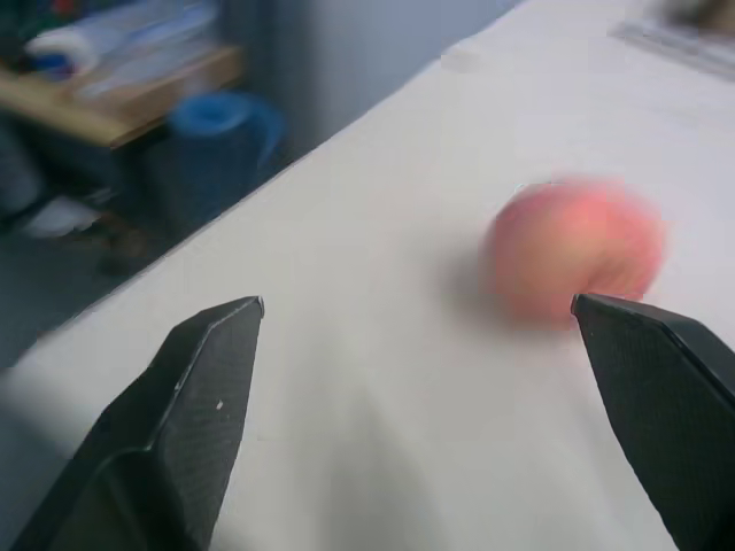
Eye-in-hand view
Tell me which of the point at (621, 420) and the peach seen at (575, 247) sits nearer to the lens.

The point at (621, 420) is closer to the camera.

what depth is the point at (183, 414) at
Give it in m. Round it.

The depth is 0.06 meters.

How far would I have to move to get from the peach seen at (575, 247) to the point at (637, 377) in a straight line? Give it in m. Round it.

I get 0.10 meters.

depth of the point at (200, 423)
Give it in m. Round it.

That's 0.07 meters.

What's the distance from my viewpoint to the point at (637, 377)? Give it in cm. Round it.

Depth: 8 centimeters.

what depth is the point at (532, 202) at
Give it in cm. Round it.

Looks like 19 centimeters.

